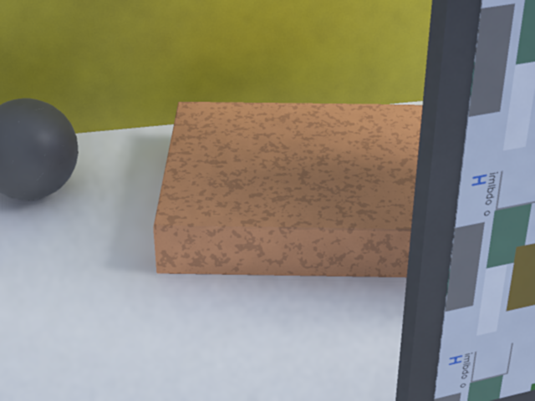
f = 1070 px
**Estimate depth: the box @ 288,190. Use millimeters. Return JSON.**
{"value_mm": 557}

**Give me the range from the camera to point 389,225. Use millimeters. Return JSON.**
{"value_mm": 530}

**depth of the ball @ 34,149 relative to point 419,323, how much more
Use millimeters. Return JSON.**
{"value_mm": 261}

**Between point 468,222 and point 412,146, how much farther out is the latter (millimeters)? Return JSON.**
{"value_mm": 301}

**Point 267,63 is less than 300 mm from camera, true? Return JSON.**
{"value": false}

